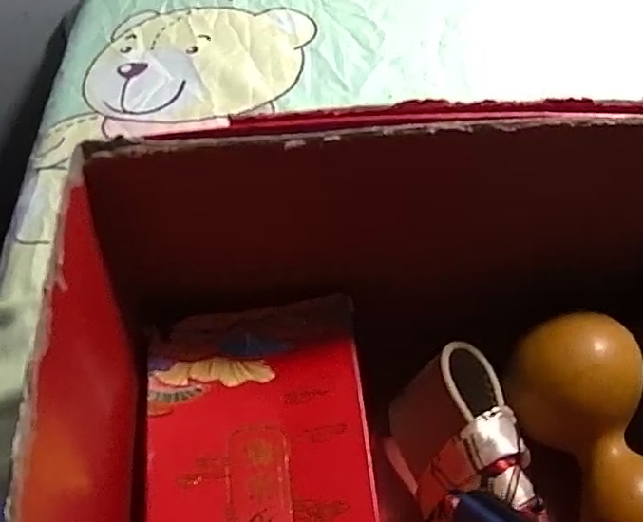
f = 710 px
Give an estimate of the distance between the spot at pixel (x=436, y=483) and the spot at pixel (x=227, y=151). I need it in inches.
5.4
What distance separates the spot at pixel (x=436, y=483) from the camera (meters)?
0.246
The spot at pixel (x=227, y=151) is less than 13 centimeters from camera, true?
no
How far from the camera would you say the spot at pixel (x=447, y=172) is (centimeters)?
23.0
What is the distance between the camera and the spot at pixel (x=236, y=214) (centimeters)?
23.8
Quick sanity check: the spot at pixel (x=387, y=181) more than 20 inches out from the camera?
no
